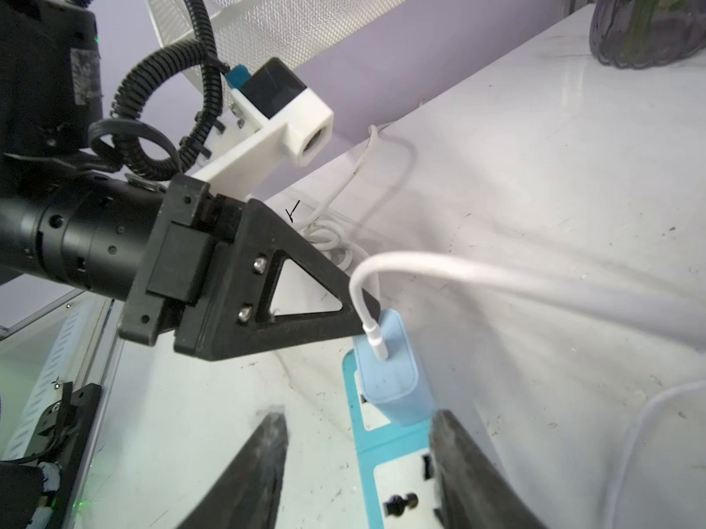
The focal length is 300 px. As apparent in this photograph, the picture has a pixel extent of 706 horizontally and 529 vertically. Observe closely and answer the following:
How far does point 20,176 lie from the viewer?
0.123m

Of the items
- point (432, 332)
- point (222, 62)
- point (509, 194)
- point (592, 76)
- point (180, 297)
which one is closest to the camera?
point (180, 297)

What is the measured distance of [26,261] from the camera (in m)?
0.124

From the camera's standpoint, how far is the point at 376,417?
0.169 meters

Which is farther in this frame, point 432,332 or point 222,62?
point 432,332

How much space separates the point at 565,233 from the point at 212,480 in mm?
309

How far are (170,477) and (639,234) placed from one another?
1.240 feet

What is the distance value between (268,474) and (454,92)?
0.441 meters

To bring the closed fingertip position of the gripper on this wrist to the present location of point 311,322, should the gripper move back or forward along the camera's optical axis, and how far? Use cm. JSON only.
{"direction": "forward", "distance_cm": 4.2}

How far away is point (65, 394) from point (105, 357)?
2.21 inches

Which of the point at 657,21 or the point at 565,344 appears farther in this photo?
the point at 657,21

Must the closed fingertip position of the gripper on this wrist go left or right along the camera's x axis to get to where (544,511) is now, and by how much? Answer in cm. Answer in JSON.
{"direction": "right", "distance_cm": 9.2}

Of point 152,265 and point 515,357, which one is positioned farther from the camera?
point 515,357

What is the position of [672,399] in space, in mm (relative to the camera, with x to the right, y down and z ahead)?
(161, 63, 149)

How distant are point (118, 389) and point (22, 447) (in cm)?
11.1

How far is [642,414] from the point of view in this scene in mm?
150

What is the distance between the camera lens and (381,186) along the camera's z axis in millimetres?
337

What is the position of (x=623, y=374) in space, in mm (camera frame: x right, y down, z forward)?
(148, 56, 162)

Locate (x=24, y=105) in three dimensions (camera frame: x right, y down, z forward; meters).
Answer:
(-0.128, -0.058, 0.115)

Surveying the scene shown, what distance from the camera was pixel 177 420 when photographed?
259 mm

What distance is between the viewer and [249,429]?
22.9 cm

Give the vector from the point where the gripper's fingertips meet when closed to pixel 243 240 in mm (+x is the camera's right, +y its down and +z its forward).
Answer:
(-46, -59, 26)

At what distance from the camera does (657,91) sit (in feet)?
0.866

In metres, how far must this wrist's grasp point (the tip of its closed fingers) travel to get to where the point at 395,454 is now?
0.075

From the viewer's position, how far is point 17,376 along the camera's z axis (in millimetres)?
395

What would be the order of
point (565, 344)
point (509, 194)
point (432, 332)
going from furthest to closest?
point (509, 194) > point (432, 332) > point (565, 344)

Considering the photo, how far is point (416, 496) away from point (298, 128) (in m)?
0.177
